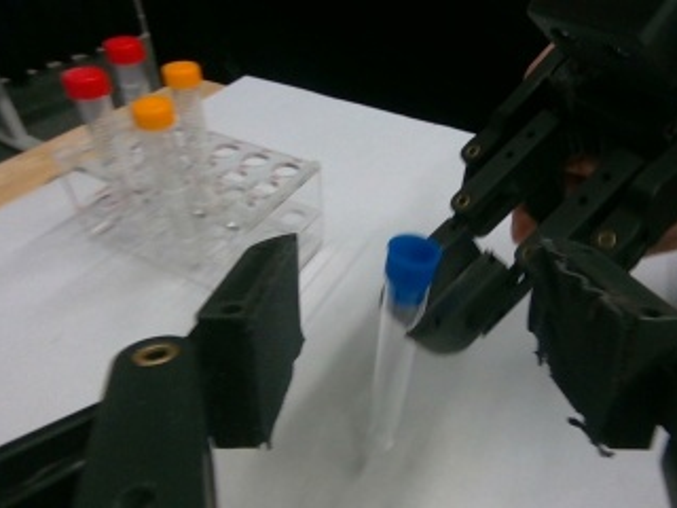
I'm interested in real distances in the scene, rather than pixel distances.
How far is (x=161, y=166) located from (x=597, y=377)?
0.836 ft

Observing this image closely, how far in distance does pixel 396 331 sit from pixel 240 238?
0.131 metres

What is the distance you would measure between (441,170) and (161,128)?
263 millimetres

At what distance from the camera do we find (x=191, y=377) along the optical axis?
0.067 m

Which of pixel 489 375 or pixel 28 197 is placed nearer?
pixel 489 375

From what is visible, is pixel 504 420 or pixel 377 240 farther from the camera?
pixel 377 240

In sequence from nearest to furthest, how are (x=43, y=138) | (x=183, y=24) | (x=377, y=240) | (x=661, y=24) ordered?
(x=661, y=24) → (x=377, y=240) → (x=183, y=24) → (x=43, y=138)

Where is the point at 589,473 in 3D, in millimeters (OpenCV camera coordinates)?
(127, 111, 222)

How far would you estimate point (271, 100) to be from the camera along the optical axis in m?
0.536

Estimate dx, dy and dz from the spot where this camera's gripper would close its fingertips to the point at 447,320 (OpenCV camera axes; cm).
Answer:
(1.7, 1.4, 3.4)

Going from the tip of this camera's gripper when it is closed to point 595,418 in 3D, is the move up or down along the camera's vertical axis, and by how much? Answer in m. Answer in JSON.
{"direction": "down", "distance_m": 0.020}

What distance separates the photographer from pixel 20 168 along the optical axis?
1.518 feet

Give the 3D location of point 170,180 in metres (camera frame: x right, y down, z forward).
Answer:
(-0.098, -0.043, 0.279)

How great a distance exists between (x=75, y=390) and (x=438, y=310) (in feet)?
0.714

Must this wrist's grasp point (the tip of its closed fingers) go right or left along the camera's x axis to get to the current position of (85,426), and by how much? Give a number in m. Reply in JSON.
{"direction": "left", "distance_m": 0.055}

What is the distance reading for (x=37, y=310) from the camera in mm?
305

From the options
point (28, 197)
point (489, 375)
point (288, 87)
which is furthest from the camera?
point (288, 87)

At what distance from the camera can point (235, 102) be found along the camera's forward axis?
1.744 feet

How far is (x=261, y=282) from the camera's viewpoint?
0.284 ft

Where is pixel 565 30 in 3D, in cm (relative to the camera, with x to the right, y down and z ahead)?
(7.4, -7.3, 14.4)

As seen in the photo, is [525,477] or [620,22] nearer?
[620,22]

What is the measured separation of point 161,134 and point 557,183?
20.2 centimetres

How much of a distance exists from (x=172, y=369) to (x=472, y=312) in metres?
0.105

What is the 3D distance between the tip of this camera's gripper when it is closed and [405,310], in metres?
0.045

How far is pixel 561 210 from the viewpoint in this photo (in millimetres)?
142

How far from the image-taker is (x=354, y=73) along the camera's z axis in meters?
0.959

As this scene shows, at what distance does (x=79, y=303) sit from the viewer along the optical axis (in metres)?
0.309
